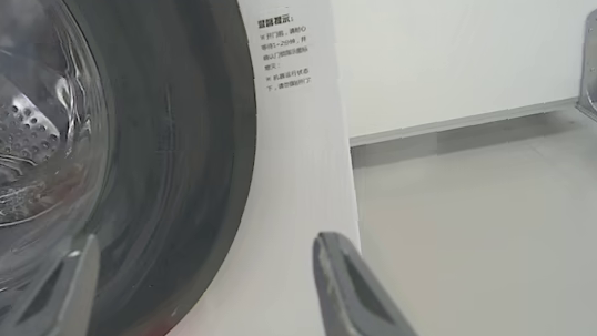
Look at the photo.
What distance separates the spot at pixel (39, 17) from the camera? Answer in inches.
The depth is 14 in.
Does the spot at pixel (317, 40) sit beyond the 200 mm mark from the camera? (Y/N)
Y
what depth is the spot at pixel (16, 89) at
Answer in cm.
Depth: 39 cm.
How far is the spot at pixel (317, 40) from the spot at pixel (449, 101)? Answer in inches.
Around 30 in.
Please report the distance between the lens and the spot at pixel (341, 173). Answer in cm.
40 cm.
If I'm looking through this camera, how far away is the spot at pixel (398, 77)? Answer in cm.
It's roughly 104 cm from the lens.
